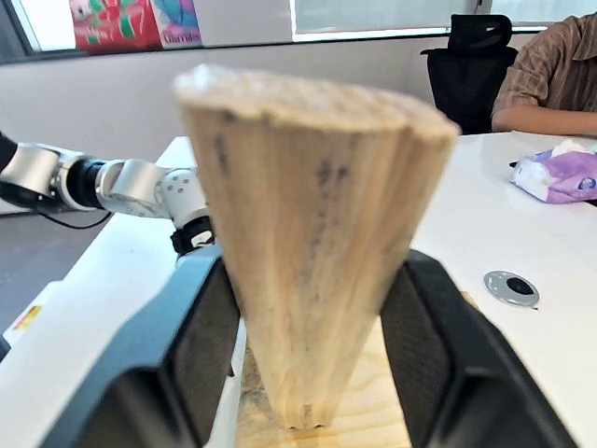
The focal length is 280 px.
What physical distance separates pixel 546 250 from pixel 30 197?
667 millimetres

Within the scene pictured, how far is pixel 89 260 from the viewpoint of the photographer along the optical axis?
39.0cm

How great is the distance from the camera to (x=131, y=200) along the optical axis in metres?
0.317

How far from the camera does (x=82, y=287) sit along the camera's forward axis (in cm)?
35.2

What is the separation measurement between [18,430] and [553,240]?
2.136ft

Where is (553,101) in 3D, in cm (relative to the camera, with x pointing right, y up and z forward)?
(75.4, 41.1, 84.0)

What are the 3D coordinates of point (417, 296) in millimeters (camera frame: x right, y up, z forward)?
(26, -13, 64)

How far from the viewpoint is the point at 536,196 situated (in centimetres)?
51.0

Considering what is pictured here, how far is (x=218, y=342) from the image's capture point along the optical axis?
70 mm

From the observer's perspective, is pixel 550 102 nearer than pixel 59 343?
No

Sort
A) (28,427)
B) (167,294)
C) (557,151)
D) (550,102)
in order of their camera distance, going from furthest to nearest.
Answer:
1. (550,102)
2. (557,151)
3. (28,427)
4. (167,294)

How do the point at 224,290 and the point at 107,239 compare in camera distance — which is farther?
the point at 107,239

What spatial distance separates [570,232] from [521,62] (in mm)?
691

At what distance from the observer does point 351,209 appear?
0.204ft

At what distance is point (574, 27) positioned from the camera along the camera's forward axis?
77.1 cm

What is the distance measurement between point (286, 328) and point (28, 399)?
0.310 meters

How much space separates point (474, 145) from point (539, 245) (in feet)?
1.444

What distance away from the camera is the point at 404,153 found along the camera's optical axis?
5.8cm

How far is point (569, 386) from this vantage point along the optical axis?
0.247 metres

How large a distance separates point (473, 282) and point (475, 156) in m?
0.468

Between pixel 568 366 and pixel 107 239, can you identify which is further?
pixel 107 239

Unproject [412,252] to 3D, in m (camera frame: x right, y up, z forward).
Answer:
(0.029, -0.004, 0.074)

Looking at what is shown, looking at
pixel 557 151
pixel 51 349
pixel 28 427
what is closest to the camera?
pixel 28 427
